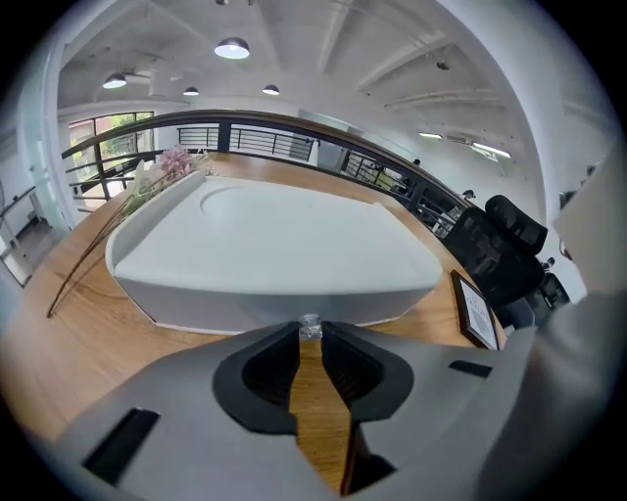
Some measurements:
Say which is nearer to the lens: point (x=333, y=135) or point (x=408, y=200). point (x=333, y=135)
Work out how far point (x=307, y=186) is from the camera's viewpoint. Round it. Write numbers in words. forty-three centimetres
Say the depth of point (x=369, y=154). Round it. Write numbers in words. seventy-one centimetres
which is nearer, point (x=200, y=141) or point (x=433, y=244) point (x=433, y=244)
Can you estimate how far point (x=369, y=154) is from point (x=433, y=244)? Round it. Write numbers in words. sixty-one centimetres
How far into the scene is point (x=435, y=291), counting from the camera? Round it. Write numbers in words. twenty-three centimetres
